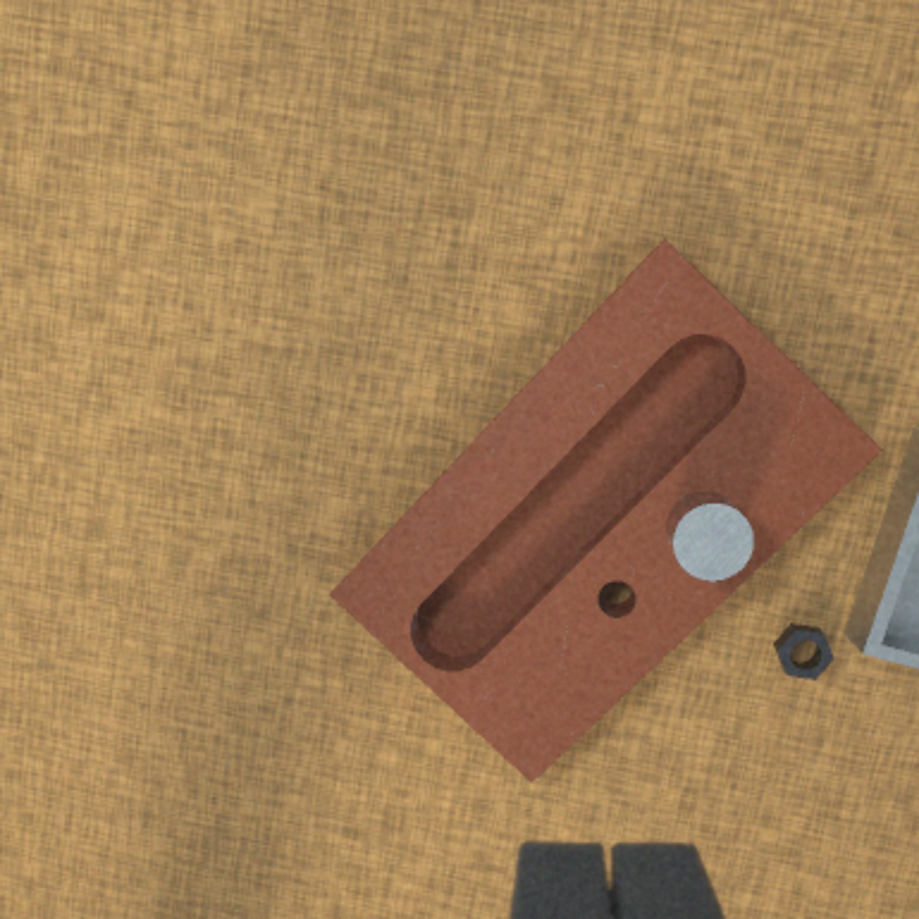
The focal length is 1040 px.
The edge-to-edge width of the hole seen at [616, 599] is 0.6 inches.
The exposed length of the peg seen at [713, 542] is 1.2 inches.
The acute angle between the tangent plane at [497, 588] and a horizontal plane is 0°.
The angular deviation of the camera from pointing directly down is 9°.
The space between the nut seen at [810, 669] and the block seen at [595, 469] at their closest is 1.2 inches.
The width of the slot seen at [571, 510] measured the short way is 1.3 inches.
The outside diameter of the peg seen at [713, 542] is 1.1 inches.
